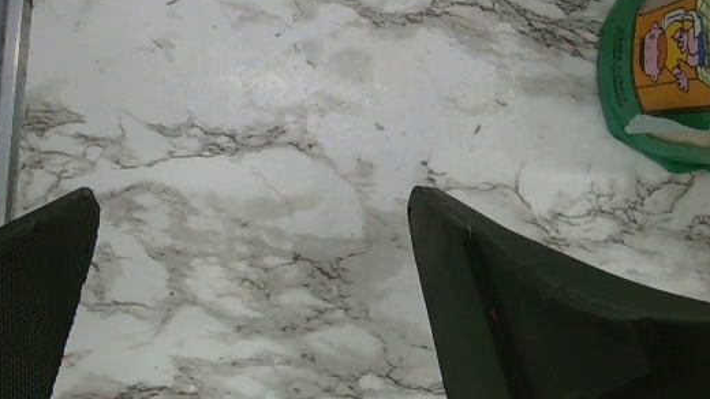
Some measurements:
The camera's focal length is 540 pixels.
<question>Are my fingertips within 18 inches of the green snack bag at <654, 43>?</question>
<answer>yes</answer>
